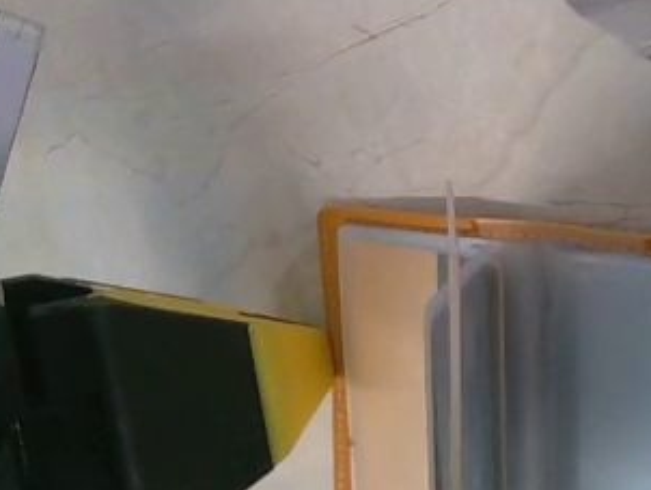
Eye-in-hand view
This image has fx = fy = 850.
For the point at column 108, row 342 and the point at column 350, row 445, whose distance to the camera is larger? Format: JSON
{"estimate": "point at column 350, row 445"}

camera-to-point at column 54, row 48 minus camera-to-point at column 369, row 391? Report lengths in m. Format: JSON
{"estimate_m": 0.112}

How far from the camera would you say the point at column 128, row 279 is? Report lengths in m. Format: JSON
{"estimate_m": 0.326}

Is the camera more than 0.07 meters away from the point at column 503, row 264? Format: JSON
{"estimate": true}

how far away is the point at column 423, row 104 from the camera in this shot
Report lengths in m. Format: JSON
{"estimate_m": 0.198}

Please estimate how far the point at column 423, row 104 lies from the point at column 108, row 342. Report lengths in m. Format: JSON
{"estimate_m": 0.087}

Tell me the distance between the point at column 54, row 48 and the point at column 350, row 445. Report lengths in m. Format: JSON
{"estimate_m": 0.196}

